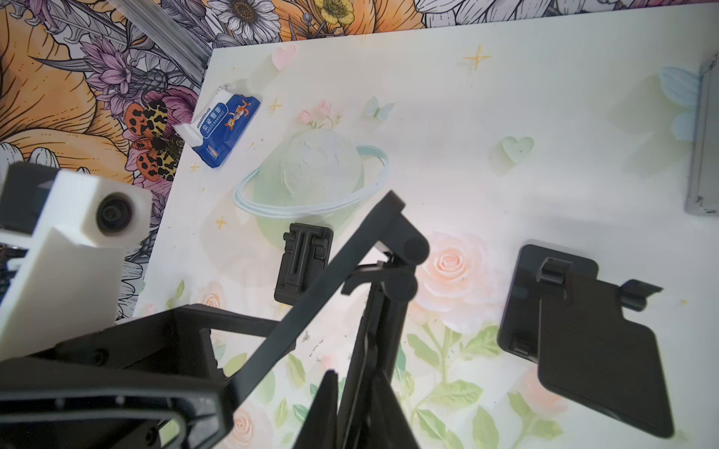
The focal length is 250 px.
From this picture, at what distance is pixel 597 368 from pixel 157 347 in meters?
0.28

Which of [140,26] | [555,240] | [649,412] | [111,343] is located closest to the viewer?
[111,343]

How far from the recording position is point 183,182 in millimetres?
485

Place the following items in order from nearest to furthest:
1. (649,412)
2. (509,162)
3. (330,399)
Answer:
1. (330,399)
2. (649,412)
3. (509,162)

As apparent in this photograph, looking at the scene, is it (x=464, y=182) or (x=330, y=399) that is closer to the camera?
(x=330, y=399)

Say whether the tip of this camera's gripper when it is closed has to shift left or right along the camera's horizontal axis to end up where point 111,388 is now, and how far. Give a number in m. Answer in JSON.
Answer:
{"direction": "left", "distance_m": 0.073}

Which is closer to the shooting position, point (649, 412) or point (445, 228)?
point (649, 412)

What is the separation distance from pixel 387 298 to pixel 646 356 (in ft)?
0.67

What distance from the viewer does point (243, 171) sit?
0.44m

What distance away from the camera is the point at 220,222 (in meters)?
0.44

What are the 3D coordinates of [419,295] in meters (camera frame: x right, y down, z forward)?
(0.085, 0.072, 0.319)

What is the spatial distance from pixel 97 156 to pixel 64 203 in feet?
1.54

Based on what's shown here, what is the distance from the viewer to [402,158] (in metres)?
0.36

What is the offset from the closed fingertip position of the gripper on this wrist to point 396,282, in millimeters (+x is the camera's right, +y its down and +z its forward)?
(15, -34, -2)

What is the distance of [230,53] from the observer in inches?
19.85

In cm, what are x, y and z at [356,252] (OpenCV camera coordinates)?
(0.1, 0.6, 8.7)

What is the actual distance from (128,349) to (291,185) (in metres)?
0.31

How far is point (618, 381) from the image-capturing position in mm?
161

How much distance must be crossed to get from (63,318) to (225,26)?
549mm

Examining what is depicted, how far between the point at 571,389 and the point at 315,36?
21.80 inches

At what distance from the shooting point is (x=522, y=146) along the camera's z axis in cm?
31.0

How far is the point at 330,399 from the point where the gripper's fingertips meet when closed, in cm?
2.5

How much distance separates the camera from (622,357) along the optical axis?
6.65 inches

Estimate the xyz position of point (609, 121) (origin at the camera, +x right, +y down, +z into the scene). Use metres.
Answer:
(0.292, -0.121, 0.286)

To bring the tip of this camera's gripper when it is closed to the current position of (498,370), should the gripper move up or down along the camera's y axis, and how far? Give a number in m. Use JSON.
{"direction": "down", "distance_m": 0.090}

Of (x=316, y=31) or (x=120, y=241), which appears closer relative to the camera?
(x=120, y=241)

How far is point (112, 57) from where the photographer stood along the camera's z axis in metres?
0.43
